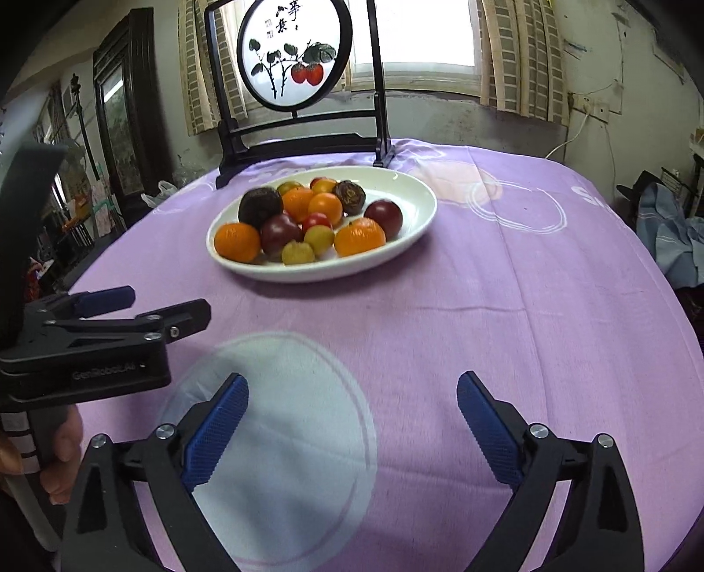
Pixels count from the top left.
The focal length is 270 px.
### How far off is pixel column 445, row 94 from whoever took this picture?
758 mm

### How far is pixel column 303, row 347 to pixel column 445, row 94?
1058 mm

### Is pixel column 408, row 262 farther from the camera than pixel column 449, row 361, or is it the other way around?
pixel column 408, row 262

### Camera distance of pixel column 221, row 333?
201 mm

### In this image, which is closer: pixel column 482, row 406 or pixel column 303, row 347?
pixel column 482, row 406

### Report the depth value at pixel column 340, row 330.
194 mm

